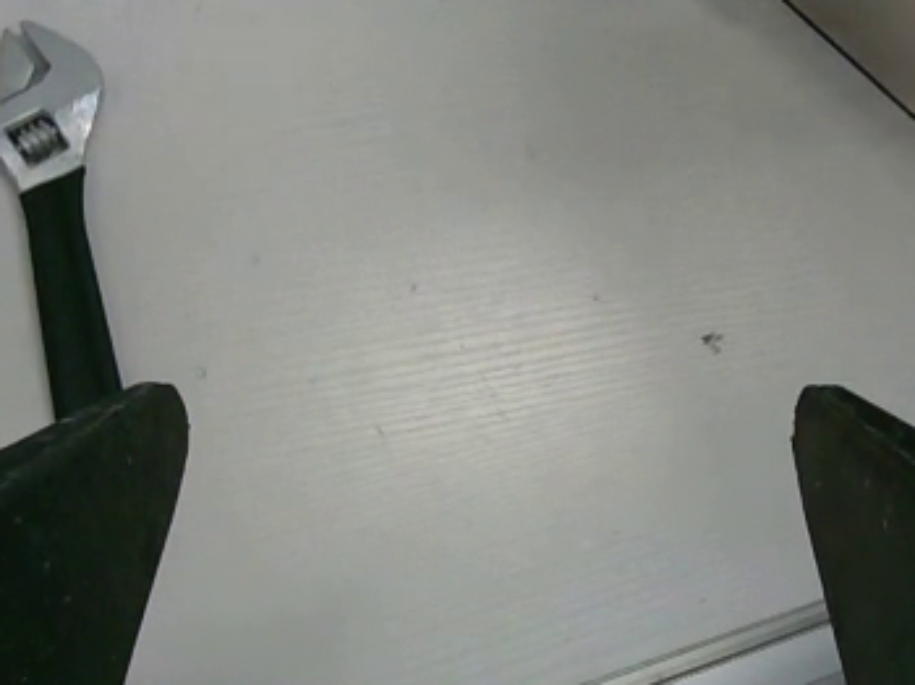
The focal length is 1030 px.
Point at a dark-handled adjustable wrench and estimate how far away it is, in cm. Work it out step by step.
Location: (43, 189)
Edge pixels: (30, 21), (53, 400)
Apparent size = √((53 − 30)² + (400 − 21)²) = 380 px
Physical size ≈ 13.6 cm
Depth = focal length × physical size ÷ apparent size = 1030 × 13.6 ÷ 380 = 36.9 cm
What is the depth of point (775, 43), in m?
0.475
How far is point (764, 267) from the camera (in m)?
0.446
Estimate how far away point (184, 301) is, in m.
0.369
